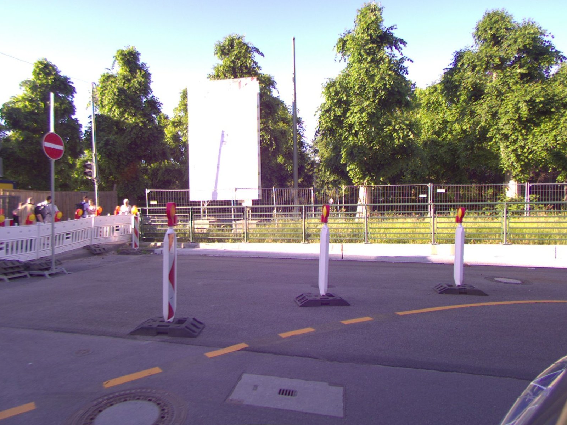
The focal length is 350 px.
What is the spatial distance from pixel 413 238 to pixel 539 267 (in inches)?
127

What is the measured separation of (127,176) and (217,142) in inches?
342

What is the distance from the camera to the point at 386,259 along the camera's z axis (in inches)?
404

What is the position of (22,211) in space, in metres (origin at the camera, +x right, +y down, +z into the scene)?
(-8.39, -0.02, 10.74)

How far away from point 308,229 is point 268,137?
663cm

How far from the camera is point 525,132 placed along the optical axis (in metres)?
16.3

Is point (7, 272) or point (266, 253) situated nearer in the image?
point (7, 272)

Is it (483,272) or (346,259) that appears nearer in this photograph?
(483,272)

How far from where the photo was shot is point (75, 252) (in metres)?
10.5

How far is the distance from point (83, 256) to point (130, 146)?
11.0 meters

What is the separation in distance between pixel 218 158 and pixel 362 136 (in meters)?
7.17

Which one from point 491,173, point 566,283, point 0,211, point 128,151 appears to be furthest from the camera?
point 491,173

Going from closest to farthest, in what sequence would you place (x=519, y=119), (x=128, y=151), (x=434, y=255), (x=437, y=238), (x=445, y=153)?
(x=434, y=255), (x=437, y=238), (x=519, y=119), (x=128, y=151), (x=445, y=153)

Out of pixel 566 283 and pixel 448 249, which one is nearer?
pixel 566 283

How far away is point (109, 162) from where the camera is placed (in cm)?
1861

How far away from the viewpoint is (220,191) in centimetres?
1457

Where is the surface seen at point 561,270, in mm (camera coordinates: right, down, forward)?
(6707, 1361, 9033)

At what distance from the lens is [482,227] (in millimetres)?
11821

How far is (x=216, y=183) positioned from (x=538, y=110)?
13995 mm

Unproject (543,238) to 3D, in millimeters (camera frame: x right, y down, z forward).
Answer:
(7896, 759, 11318)

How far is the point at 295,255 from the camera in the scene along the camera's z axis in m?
11.0

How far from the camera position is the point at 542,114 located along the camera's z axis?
1595 centimetres

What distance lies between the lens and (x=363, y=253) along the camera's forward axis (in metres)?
10.7
